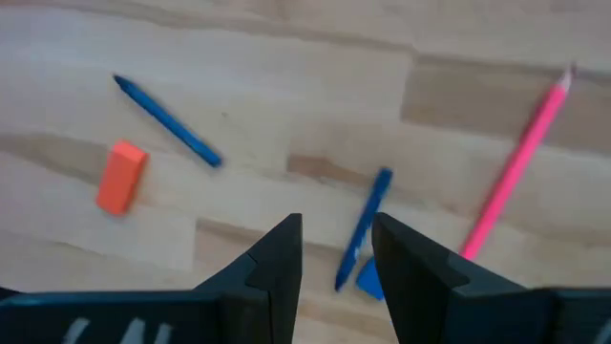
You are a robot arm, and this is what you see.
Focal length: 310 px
depth at the dark blue pen @ [128, 86] ... 0.20 m.
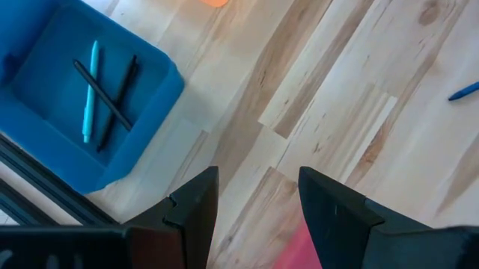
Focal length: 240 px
depth at the dark blue pen ... 0.28 m.
